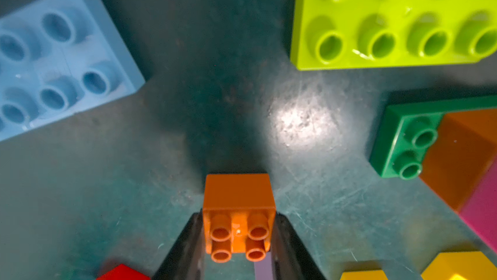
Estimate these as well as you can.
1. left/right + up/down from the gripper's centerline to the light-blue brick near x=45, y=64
Needs 6.1 cm left and 7.4 cm up to point at the light-blue brick near x=45, y=64.
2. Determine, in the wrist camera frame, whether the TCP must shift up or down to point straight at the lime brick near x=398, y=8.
Looks like up.
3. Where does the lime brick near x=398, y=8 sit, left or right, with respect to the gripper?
Going by the photo, right.
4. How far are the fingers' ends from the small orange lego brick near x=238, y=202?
My estimate: 2.0 cm.
